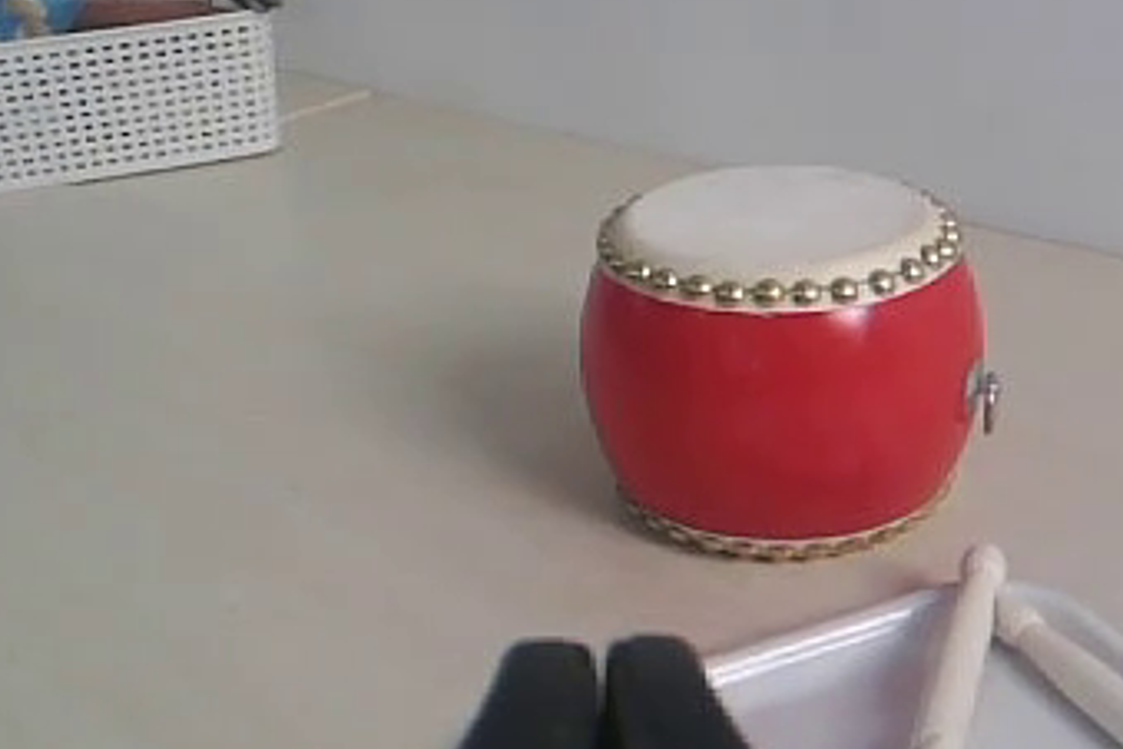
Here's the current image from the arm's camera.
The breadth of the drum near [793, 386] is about 13.3 centimeters.
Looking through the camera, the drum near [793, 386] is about 51.4 centimeters away.
